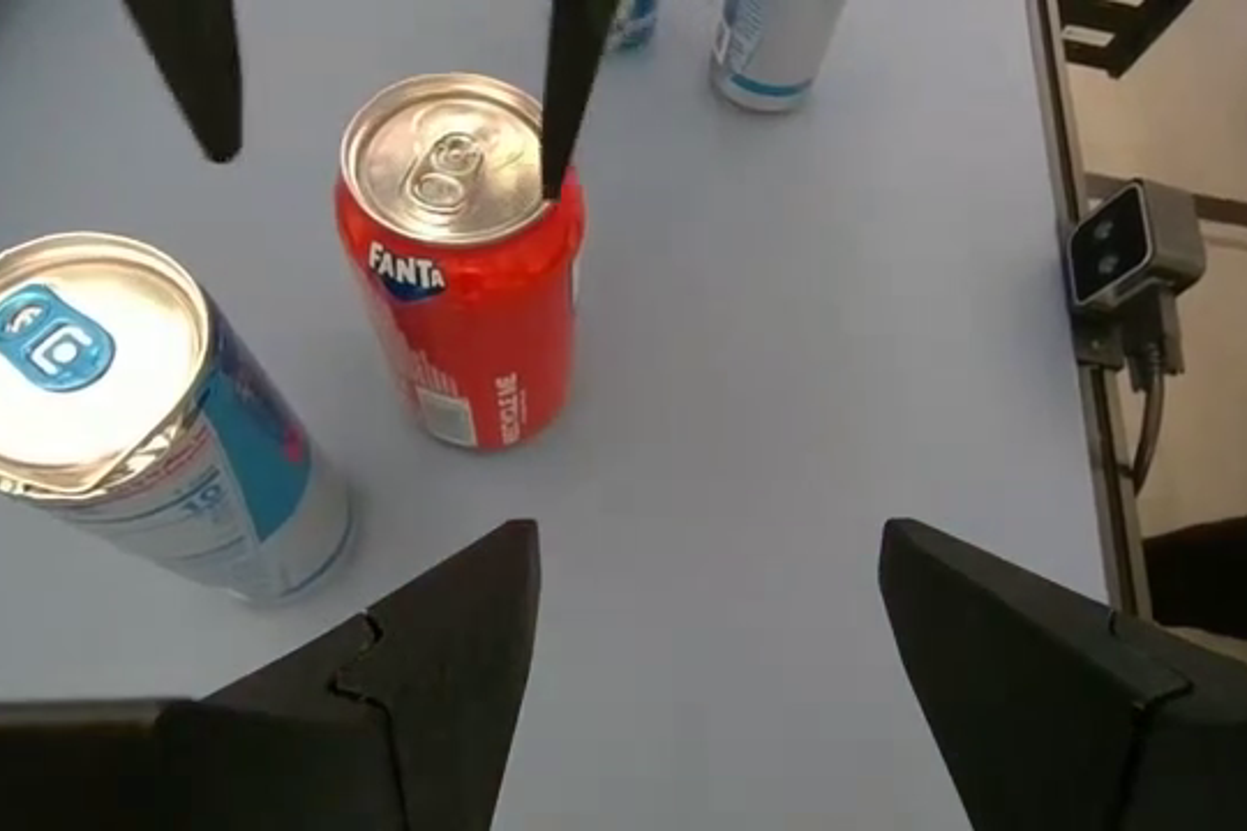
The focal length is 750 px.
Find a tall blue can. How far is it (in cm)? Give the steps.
Position in the image: (95, 428)
Edges: (84, 530), (197, 282)
Apparent span = sqrt((197 - 84)^2 + (530 - 282)^2) = 273 px
Actual span ≈ 5.1 cm
Depth = focal length * actual span / apparent span = 750 * 5.1 / 273 = 14.0 cm
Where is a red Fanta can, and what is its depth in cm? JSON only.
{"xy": [463, 301], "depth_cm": 17.7}
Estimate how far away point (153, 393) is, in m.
0.13
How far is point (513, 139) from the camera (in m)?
0.17
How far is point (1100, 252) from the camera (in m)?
0.33
